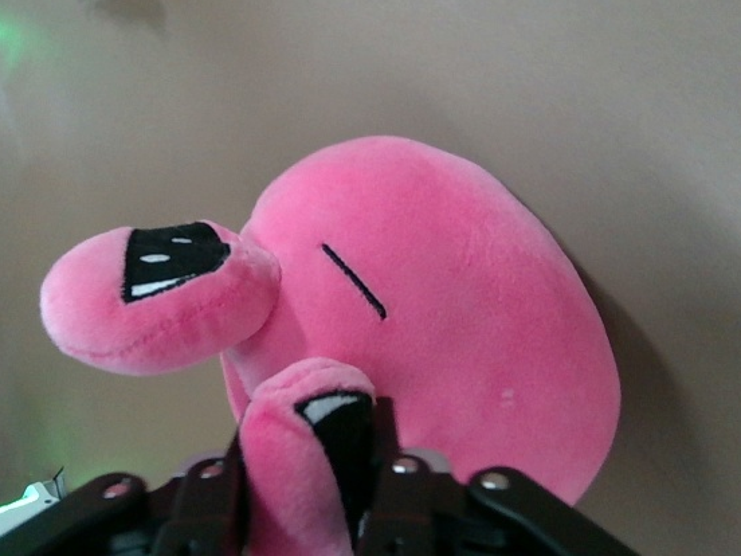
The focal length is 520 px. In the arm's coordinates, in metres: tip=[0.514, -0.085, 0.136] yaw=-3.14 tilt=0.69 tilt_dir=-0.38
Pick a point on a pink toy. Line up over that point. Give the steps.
Pink toy: at (459, 316)
Where the gripper would land: (493, 372)
Gap right in the picture ≈ 0.030 m (measured parallel to the ground, though from here the point appears left of the landing spot)
Gap up in the picture ≈ 0.033 m
Picture right, in the arm's axes = (cos(yaw), sin(yaw)) = (cos(-3.14), sin(-3.14)) = (-1.000, -0.002)
Picture up, in the arm's axes = (-sin(yaw), cos(yaw)) = (0.002, -1.000)
Move = gap right × picture right + gap up × picture up = 0.030 × (-1.000, -0.002) + 0.033 × (0.002, -1.000) = (-0.030, -0.033) m
Target = tip + move = (0.514, -0.085) + (-0.030, -0.033) = (0.484, -0.118) m
Length of the move = √((-0.030)² + (-0.033)²) = 0.045 m
Lined up already (within 0.02 m)? 0.045 ≥ 0.02, so no
